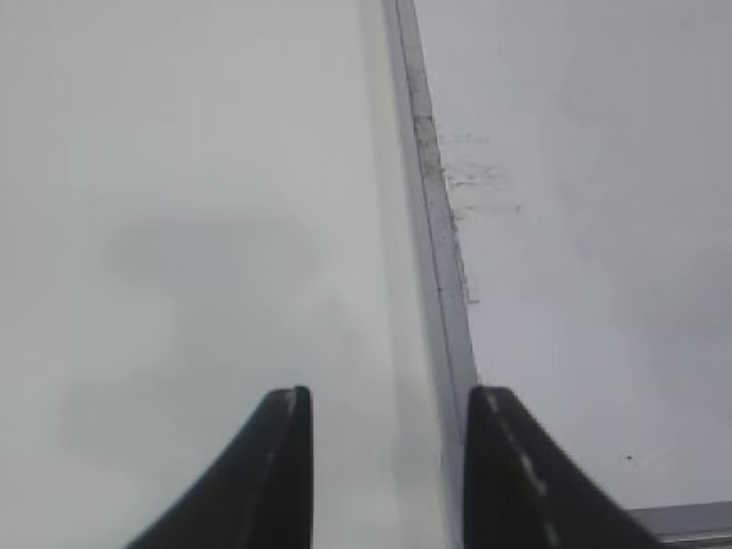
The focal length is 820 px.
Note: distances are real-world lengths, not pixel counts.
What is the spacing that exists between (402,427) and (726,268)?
16.1 centimetres

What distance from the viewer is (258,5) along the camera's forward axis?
51.1 centimetres

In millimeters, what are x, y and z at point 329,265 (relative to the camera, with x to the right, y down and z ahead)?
(-17, -4, 383)

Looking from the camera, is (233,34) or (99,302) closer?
(99,302)

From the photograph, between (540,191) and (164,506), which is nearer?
(164,506)

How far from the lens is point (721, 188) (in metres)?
0.393

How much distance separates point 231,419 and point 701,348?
19.4cm

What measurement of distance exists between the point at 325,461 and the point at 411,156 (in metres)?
0.170

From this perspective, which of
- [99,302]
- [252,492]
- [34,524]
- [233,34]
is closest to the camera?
[252,492]

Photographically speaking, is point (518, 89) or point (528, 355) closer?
point (528, 355)

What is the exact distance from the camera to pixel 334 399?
34.0cm

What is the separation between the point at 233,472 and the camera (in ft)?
0.303

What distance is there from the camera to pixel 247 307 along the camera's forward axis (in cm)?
37.1

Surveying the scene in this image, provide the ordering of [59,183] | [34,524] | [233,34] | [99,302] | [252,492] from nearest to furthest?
1. [252,492]
2. [34,524]
3. [99,302]
4. [59,183]
5. [233,34]

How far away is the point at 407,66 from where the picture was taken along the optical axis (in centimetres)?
46.4

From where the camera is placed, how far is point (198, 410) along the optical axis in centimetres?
34.1

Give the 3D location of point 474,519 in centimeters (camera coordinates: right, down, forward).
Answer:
(1.4, 3.2, 11.0)

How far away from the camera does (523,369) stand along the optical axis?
341 millimetres

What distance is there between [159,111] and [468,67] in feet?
0.571

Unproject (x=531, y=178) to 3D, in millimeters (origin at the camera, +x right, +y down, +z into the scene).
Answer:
(82, -48, 406)

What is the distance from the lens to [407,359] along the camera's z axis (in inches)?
13.73

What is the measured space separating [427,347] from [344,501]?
0.074m

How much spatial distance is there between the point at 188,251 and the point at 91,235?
51 mm
